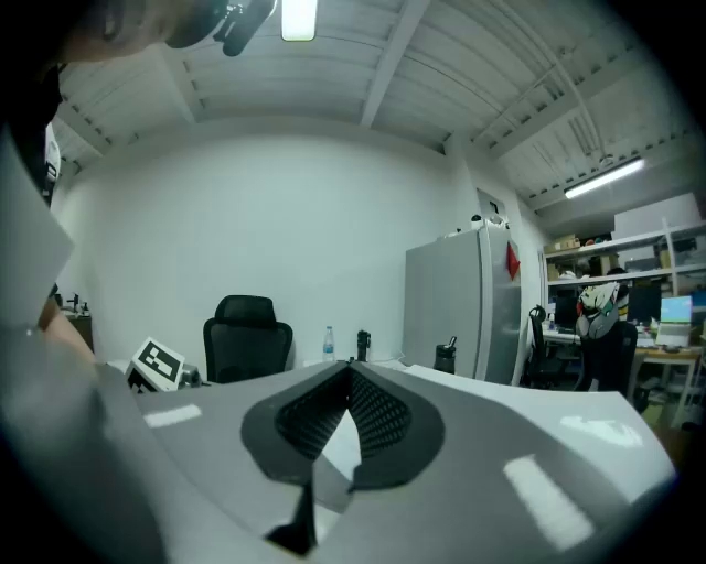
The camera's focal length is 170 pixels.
Prompt: Find the depth of the surface at 203,221. Give it in mm. No need to be exact.
Response: Approximately 890 mm

Prompt: Which lies at the greater depth: the tall grey cabinet or the surface at 463,216? It may not be in the frame, in which case answer "can't see it".
Response: The surface at 463,216

